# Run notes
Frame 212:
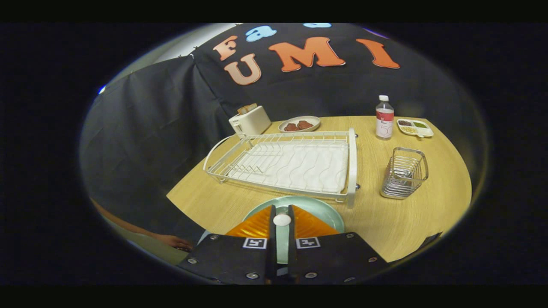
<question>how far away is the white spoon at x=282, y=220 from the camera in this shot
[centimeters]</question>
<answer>approximately 10.6 centimetres</answer>
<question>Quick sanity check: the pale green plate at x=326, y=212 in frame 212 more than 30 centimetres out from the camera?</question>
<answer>nope</answer>
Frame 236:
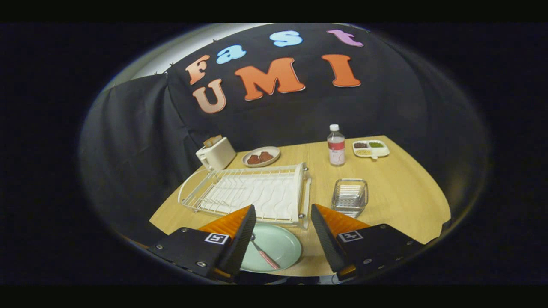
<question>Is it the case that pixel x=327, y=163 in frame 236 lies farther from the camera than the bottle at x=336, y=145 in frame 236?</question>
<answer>yep</answer>
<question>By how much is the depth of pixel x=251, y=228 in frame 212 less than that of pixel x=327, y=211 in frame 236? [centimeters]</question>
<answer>2.1 centimetres</answer>
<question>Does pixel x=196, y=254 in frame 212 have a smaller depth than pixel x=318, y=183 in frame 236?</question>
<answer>yep</answer>
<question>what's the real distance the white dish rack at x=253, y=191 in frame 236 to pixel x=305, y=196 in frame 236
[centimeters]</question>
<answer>approximately 17.5 centimetres</answer>
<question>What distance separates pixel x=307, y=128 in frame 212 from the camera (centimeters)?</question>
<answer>approximately 42.3 centimetres</answer>
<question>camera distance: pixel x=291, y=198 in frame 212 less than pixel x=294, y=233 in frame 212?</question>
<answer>nope</answer>
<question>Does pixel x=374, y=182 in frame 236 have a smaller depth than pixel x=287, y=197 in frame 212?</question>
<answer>nope</answer>
